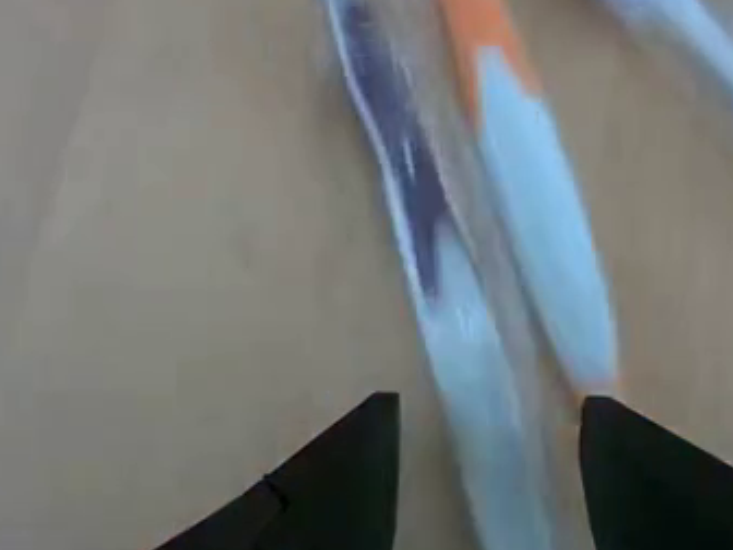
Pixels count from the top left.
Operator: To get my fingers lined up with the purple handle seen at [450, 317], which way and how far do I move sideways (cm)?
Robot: 0.5 centimetres to the left
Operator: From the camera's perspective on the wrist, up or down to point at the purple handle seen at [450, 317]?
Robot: Up
